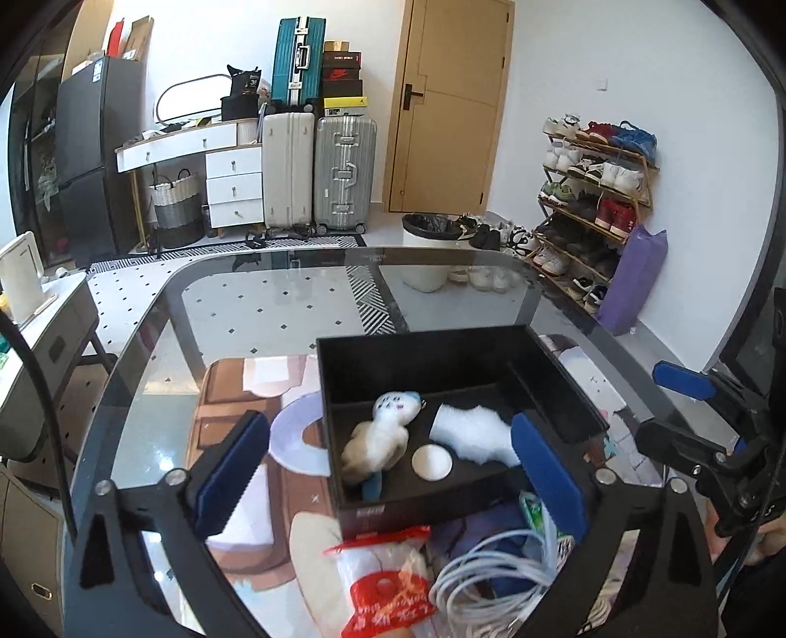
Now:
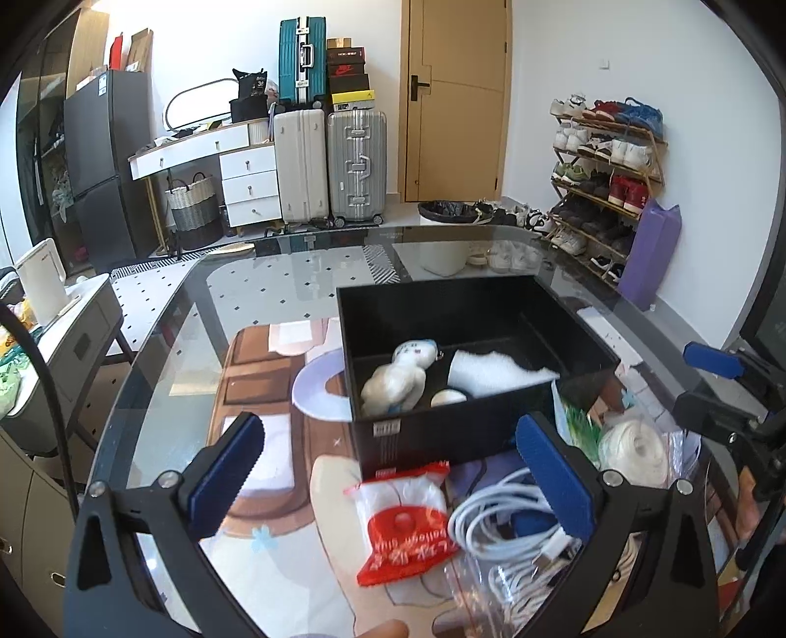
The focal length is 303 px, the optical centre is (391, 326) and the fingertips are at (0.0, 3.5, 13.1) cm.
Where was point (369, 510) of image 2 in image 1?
[351, 575]
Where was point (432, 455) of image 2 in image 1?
[413, 519]
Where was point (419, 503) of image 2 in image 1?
[400, 569]
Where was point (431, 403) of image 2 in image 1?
[412, 461]
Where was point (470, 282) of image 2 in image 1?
[457, 333]
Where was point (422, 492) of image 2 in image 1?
[403, 558]
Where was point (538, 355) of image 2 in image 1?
[523, 405]
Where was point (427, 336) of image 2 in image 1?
[410, 388]
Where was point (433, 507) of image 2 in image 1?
[413, 573]
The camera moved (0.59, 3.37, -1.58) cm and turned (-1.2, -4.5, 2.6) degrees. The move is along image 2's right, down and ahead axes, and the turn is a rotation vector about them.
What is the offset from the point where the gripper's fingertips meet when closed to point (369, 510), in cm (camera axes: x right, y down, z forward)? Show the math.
Match in image 1: (351, 575)
Lens distortion: too large to triangulate
Depth ≈ 14.0 cm
Right of the camera ≈ -1.2 cm
Down from the camera ≈ 9.8 cm
From the fingertips = (right, down, depth) − fingertips = (-1.2, 9.8, 14.0) − (0.0, 3.5, 13.1) = (-1.2, 6.3, 0.9) cm
If I closed now, would that point be between the fingertips? no
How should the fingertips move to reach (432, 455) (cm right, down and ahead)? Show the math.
Match in image 1: (413, 519)
Lens distortion: too large to triangulate
Depth ≈ 16.5 cm
Right of the camera ≈ 2.4 cm
Down from the camera ≈ 7.6 cm
From the fingertips = (right, down, depth) − fingertips = (2.4, 7.6, 16.5) − (0.0, 3.5, 13.1) = (2.4, 4.1, 3.4) cm
If I closed now, would that point be between the fingertips? no
